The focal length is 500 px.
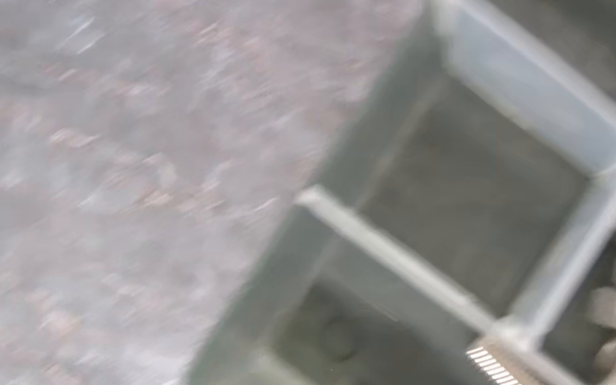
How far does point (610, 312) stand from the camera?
147 mm

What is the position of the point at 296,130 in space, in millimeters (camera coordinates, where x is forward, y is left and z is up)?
(206, 1, 21)

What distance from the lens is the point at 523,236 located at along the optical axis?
0.176 m

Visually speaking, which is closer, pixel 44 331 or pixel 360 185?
pixel 360 185

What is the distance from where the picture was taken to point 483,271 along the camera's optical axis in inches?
7.00

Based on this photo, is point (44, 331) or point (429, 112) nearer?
point (429, 112)

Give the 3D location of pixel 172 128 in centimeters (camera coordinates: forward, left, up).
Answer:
(21.7, 4.7, 2.1)

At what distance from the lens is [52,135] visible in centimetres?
22.7

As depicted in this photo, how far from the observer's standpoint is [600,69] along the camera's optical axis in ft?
0.576

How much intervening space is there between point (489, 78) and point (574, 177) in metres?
0.048

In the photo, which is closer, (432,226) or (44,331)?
(432,226)

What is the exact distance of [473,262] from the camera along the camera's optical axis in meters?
0.179

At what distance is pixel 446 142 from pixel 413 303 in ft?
0.192

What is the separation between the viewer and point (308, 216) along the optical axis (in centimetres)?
14.9

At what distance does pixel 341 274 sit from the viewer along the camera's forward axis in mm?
193

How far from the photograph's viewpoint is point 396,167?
19.4 centimetres

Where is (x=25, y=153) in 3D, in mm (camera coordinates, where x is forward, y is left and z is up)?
(229, 100, 11)

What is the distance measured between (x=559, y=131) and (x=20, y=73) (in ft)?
0.662

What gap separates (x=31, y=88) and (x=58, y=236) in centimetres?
5.3

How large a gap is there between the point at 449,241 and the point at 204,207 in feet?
0.308

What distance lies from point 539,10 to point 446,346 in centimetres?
12.4
